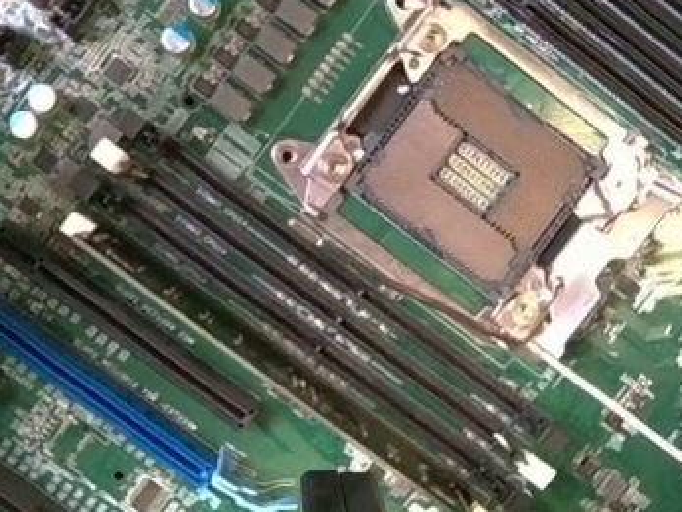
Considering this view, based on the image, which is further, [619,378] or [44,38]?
[619,378]

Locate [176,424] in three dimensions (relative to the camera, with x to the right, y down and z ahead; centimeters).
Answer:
(-4.9, 5.0, 23.2)

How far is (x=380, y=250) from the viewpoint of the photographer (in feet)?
0.755

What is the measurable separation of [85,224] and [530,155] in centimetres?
12.8

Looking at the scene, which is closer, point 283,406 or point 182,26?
point 182,26

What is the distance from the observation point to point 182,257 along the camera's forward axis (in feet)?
0.725

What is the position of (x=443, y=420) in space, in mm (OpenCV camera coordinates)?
(30, 48, 238)

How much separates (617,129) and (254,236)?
0.111m

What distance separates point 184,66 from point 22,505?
0.137m

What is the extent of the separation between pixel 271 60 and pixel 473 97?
60 mm

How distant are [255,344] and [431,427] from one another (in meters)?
0.057

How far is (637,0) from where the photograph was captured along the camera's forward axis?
0.745ft

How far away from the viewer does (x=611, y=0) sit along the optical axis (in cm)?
22.7

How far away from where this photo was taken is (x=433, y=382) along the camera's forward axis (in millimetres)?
235

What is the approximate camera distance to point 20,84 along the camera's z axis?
21.6 cm

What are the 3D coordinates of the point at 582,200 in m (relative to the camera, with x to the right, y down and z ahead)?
(0.070, -0.017, 0.234)

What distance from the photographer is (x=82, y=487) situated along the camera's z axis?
0.232 meters

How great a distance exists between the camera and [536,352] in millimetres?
238

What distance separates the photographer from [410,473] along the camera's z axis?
0.238 m
